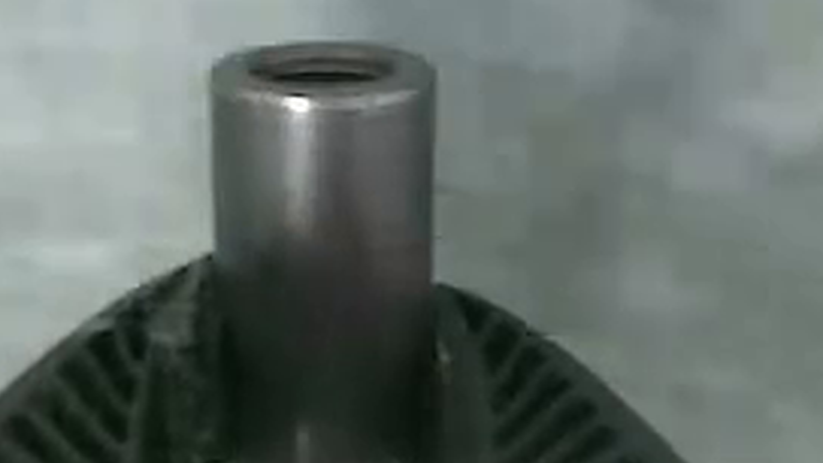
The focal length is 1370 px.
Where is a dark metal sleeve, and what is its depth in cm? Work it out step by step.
Position in the image: (325, 125)
Edges: (216, 270), (431, 270)
Size in pixels = 431 - 216 = 215 px
Real size ≈ 1.8 cm
Distance = focal length · real size / size in pixels = 1370 · 1.8 / 215 = 11.5 cm
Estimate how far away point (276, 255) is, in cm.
11.0
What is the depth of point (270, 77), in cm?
11.2
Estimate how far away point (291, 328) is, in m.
0.110
